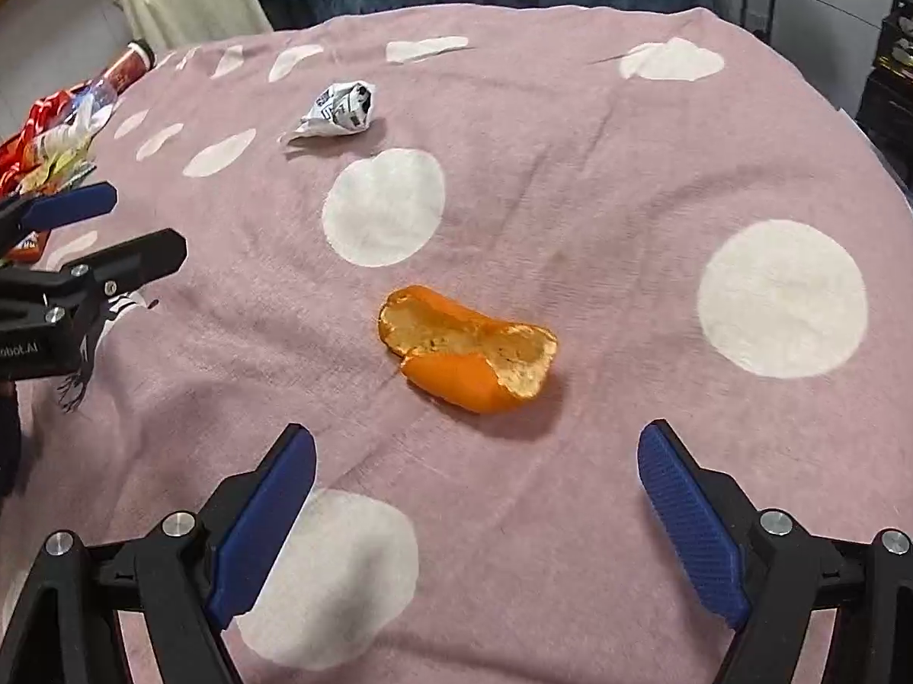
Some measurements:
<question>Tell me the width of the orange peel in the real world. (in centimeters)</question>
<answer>Best guess: 3.8 cm.</answer>
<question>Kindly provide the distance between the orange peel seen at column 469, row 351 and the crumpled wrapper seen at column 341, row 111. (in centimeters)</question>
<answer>About 16.2 cm, straight-line.</answer>
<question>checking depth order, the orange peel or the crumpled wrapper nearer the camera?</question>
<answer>The orange peel is nearer the lens.</answer>
